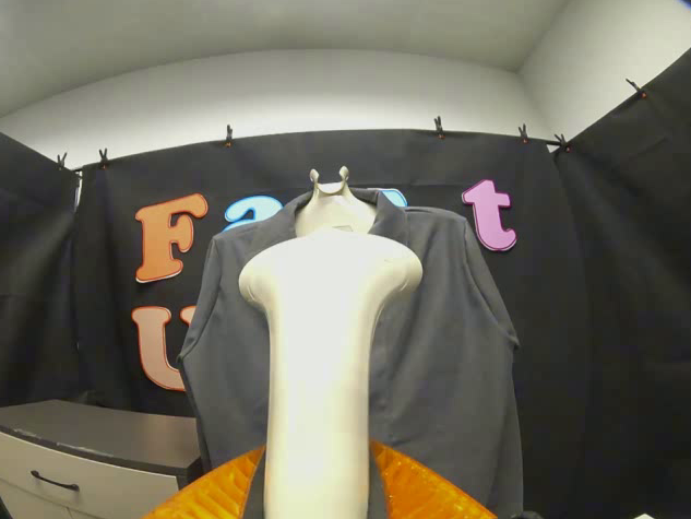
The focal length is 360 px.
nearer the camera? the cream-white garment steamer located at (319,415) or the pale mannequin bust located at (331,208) I'd say the cream-white garment steamer.
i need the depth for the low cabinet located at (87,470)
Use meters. Depth: 0.333 m.
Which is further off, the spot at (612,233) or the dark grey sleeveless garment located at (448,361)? The more distant is the spot at (612,233).
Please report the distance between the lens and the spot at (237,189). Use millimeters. Depth: 1181 mm.
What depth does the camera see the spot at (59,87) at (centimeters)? That's 178.4 cm.
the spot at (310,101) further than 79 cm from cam yes
